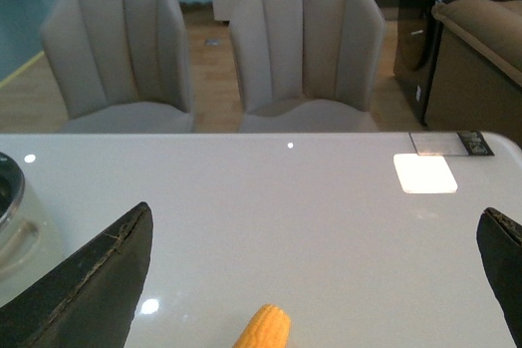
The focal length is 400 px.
* **the corn located at (260, 345) left-right offset:** 2.9 cm left
* **gripper-frame up/down to the corn located at (260, 345):** 28.8 cm down
* **the corn located at (260, 345) distance along gripper axis:** 14.3 cm
